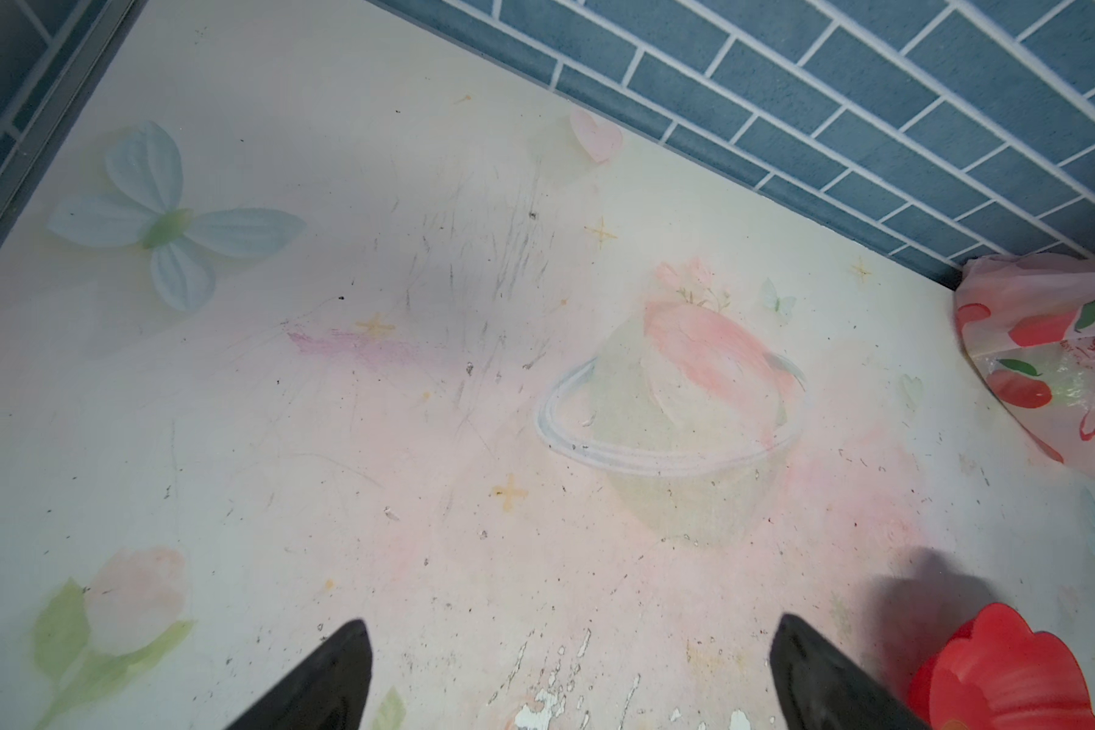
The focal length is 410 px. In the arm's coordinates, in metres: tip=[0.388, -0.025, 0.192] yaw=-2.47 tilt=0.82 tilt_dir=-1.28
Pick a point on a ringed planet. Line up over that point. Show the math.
Ringed planet: at (671, 411)
Going straight down, the gripper lands at: (459, 566)
Offset right in the picture ≈ 0.164 m
Offset up in the picture ≈ 0.106 m
Picture right, in the arm's axes = (cos(yaw), sin(yaw)) = (cos(-2.47), sin(-2.47)) = (-0.783, -0.622)
Picture up, in the arm's axes = (-sin(yaw), cos(yaw)) = (0.622, -0.783)
Move = offset right * picture right + offset up * picture up = 0.164 * (-0.783, -0.622) + 0.106 * (0.622, -0.783) = (-0.062, -0.185) m
Target = tip + move = (0.388, -0.025) + (-0.062, -0.185) = (0.326, -0.210) m
Length of the move = sqrt((-0.062)^2 + (-0.185)^2) = 0.195 m
Lined up before the move (within 0.02 m)? 0.195 >= 0.02, so no
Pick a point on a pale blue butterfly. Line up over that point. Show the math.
Pale blue butterfly: at (171, 217)
Going straight down, the gripper lands at: (459, 566)
Offset right in the picture ≈ -0.183 m
Offset up in the picture ≈ 0.194 m
Picture right, in the arm's axes = (cos(yaw), sin(yaw)) = (cos(-2.47), sin(-2.47)) = (-0.783, -0.622)
Picture up, in the arm's axes = (-sin(yaw), cos(yaw)) = (0.622, -0.783)
Move = offset right * picture right + offset up * picture up = -0.183 * (-0.783, -0.622) + 0.194 * (0.622, -0.783) = (0.264, -0.038) m
Target = tip + move = (0.388, -0.025) + (0.264, -0.038) = (0.652, -0.063) m
Length of the move = sqrt(0.264^2 + (-0.038)^2) = 0.267 m
Lined up before the move (within 0.02 m)? 0.267 >= 0.02, so no
